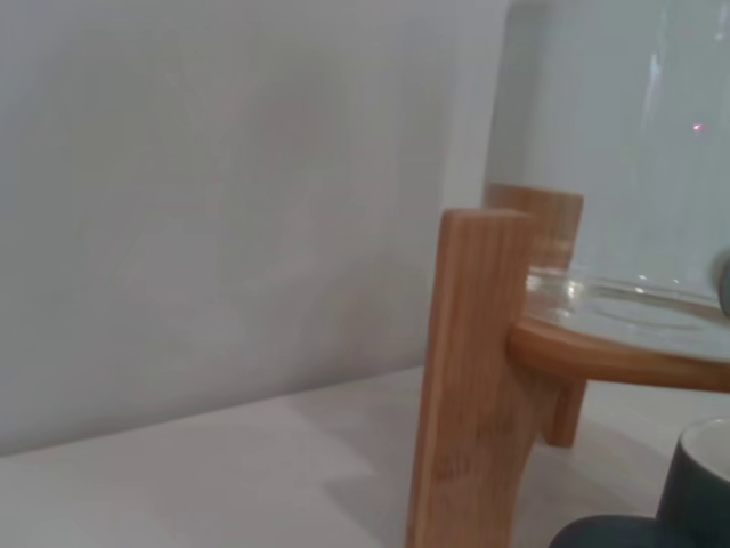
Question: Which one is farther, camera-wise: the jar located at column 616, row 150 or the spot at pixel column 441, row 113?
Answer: Checking the jar located at column 616, row 150 against the spot at pixel column 441, row 113, the farther from the camera turns out to be the spot at pixel column 441, row 113.

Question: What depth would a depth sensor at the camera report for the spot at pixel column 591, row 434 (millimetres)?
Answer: The depth at the spot at pixel column 591, row 434 is 418 mm.

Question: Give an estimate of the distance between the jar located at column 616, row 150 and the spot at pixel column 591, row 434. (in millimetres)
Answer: In the real scene, the jar located at column 616, row 150 and the spot at pixel column 591, row 434 are separated by 223 mm, point to point.

